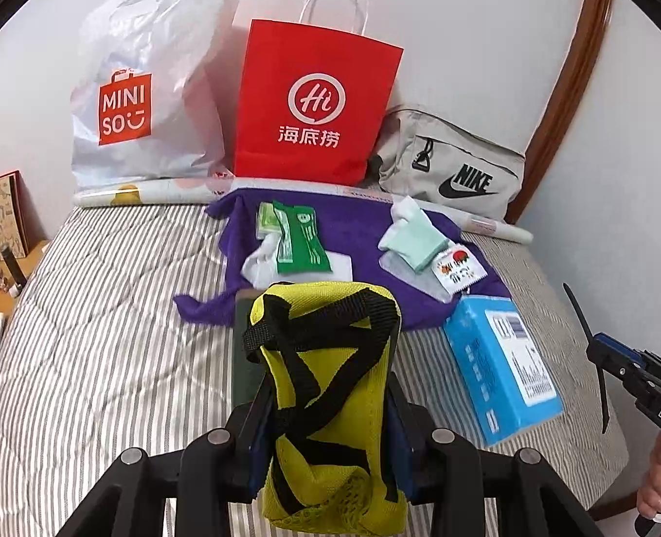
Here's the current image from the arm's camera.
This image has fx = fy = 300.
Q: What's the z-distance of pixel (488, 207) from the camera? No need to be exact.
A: about 54cm
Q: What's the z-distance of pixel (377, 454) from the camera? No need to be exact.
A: about 9cm
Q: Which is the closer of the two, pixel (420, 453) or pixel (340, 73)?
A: pixel (420, 453)
